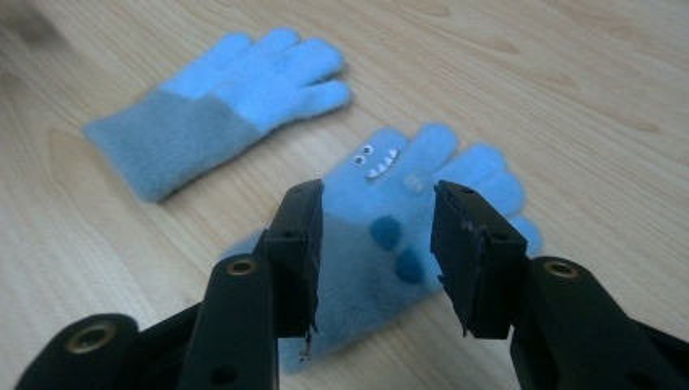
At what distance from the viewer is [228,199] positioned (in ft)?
0.56

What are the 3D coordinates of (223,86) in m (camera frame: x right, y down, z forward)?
(-0.063, -0.056, 0.184)

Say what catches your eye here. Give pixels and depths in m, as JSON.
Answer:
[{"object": "monster-face glove", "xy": [407, 220], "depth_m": 0.161}]

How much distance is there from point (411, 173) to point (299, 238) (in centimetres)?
10.8

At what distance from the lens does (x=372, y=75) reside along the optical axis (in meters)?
0.20

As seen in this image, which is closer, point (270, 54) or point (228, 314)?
point (228, 314)

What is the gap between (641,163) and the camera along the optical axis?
0.578ft

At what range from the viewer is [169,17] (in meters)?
0.23

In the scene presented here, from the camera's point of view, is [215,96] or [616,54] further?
[616,54]

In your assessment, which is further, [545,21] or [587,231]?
[545,21]

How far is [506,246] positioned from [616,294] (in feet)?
0.39

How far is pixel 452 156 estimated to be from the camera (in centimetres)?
17.9

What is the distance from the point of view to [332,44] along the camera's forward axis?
21.6cm

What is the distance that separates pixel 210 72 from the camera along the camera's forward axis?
196mm

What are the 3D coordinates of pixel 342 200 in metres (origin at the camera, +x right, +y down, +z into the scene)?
(-0.001, 0.003, 0.166)

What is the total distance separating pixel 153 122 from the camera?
17.2 cm

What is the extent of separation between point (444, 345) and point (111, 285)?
0.14m

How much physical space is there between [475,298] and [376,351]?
0.08 metres
